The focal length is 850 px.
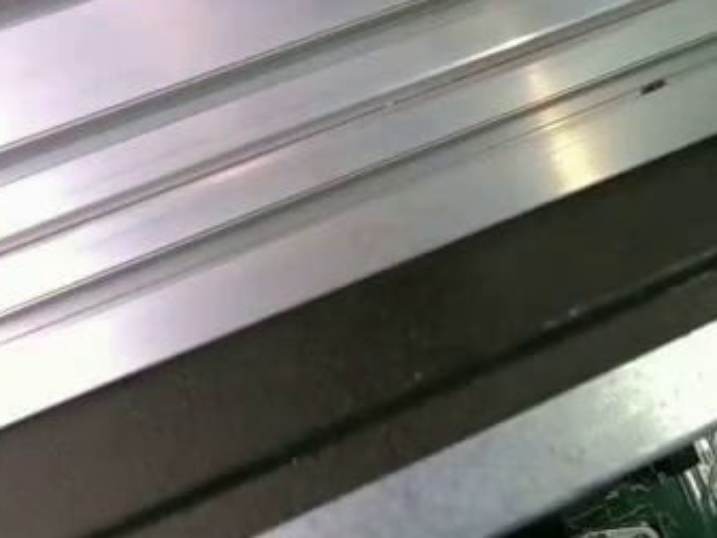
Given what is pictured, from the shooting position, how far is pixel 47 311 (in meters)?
0.229

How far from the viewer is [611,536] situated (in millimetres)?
197

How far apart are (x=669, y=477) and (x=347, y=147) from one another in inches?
4.73

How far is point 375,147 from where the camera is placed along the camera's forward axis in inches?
9.24

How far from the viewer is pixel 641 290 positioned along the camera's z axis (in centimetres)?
5.4

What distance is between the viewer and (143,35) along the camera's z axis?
0.236 m

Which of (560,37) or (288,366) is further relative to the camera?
(560,37)

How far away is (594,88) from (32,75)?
0.505 ft

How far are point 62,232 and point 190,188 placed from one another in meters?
0.034

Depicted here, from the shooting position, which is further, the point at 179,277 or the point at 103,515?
the point at 179,277

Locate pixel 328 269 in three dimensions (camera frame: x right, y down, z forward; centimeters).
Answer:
(-0.7, 0.0, 23.0)

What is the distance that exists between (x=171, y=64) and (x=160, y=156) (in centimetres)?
2.5

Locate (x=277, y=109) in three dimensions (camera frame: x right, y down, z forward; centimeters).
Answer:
(-2.2, -4.4, 23.6)

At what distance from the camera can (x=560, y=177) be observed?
0.232 metres

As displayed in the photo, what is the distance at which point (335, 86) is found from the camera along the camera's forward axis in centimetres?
23.7

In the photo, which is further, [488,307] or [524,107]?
[524,107]

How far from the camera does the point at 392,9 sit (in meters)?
0.239
